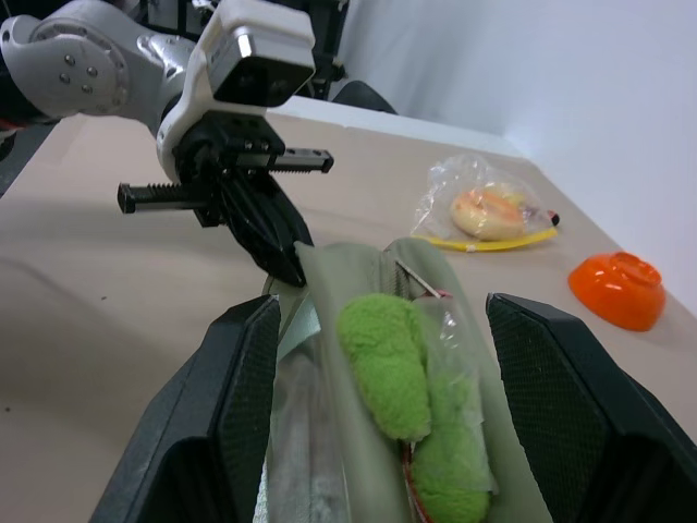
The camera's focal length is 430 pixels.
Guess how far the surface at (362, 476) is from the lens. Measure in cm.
11.3 centimeters
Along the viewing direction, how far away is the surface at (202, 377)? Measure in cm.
6.8 centimeters
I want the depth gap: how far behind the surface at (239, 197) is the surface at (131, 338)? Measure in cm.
8.4 centimeters
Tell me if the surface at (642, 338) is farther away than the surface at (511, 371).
Yes
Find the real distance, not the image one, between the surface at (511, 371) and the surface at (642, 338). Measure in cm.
48.0 centimeters
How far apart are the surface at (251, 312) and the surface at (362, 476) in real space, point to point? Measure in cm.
5.8 centimeters
